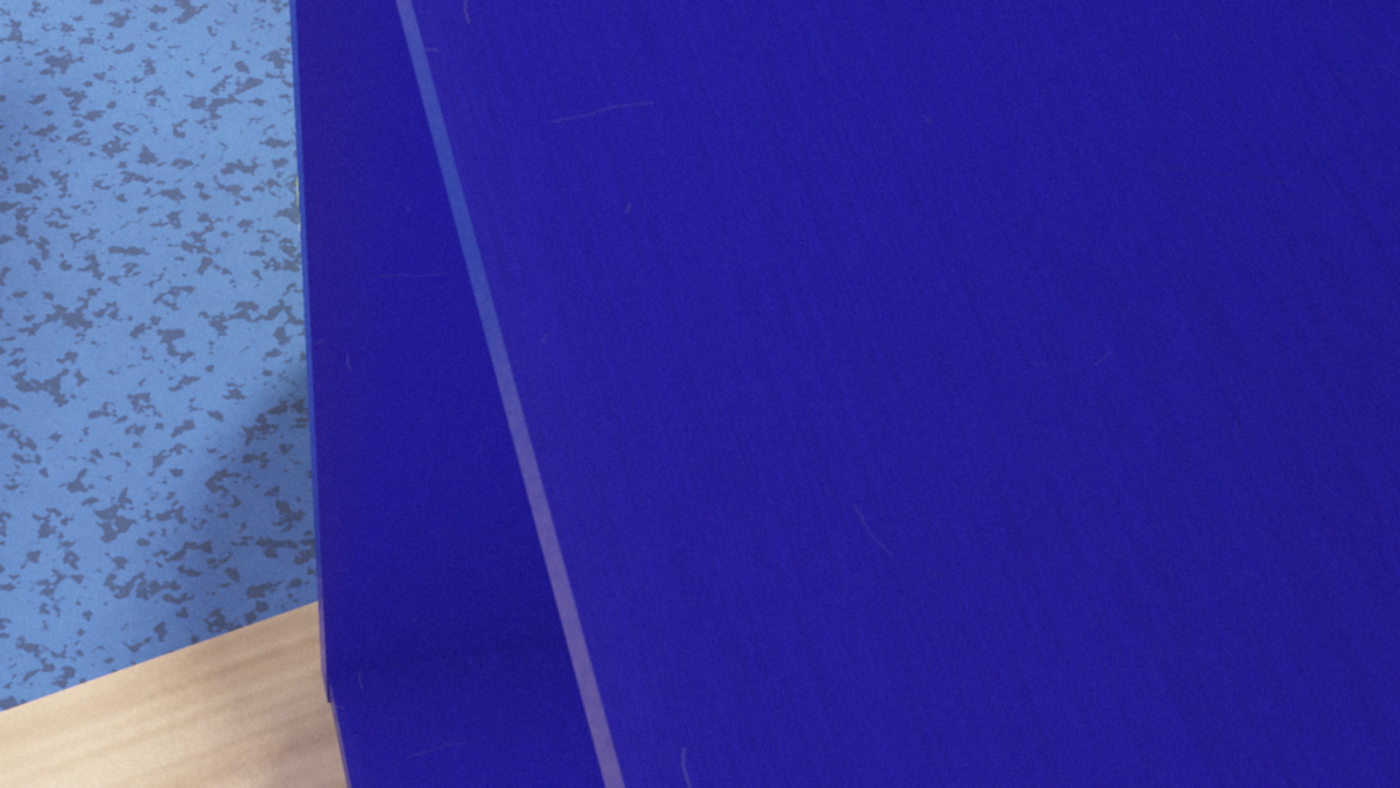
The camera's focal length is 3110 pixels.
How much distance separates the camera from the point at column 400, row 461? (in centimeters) Approx. 50.5cm.
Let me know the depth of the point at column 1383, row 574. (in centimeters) Approx. 26.7cm.
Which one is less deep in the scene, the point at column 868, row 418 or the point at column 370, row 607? The point at column 868, row 418.
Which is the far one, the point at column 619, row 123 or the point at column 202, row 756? The point at column 202, row 756.
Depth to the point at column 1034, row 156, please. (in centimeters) Approx. 30.3cm.
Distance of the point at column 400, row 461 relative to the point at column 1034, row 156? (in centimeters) Approx. 22.0cm.
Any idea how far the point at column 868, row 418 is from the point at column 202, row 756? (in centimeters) Approx. 28.4cm.
